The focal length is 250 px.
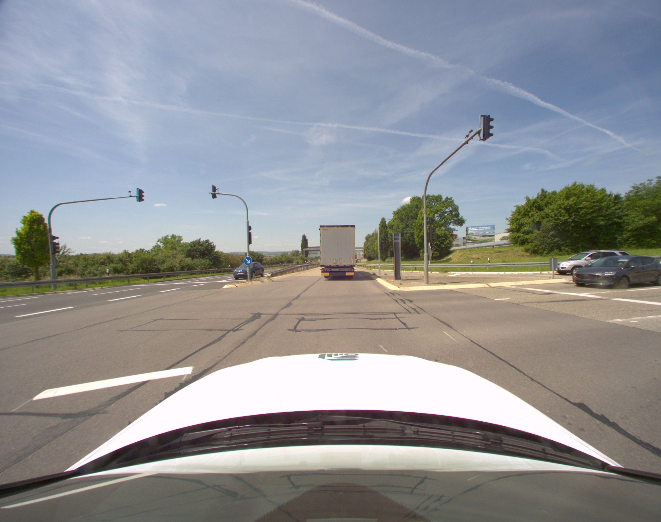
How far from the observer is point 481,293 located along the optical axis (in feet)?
34.7

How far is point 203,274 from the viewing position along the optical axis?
34.1 m

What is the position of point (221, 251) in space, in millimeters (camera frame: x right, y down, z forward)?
(-20424, -1437, 44532)

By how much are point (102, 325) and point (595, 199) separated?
43.9m

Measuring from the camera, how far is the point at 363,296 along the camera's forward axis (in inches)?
398

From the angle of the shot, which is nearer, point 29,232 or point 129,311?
point 129,311

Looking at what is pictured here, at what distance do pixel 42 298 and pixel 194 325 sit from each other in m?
16.0

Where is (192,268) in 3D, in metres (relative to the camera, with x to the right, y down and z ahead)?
(-20.91, 1.21, 36.17)

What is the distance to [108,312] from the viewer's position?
26.0ft

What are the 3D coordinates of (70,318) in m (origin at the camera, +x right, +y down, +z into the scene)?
(-7.72, 1.70, 7.21)

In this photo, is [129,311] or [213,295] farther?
[213,295]

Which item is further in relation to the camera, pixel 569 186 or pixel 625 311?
pixel 569 186

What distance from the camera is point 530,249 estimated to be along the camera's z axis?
33.0 m

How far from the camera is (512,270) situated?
22.0 metres

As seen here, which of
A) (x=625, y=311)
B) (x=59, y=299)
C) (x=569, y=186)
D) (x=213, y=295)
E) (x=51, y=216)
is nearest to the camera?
(x=625, y=311)

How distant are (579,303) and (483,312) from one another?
12.9 ft

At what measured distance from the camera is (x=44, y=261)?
19074mm

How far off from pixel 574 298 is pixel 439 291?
455 centimetres

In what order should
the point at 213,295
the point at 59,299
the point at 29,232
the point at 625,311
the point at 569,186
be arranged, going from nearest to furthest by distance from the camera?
1. the point at 625,311
2. the point at 213,295
3. the point at 59,299
4. the point at 29,232
5. the point at 569,186

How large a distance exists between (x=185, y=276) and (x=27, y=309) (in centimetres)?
2628

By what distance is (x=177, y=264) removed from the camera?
114 feet

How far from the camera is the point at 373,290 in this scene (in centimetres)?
1195

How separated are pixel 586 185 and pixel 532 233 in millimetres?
9250
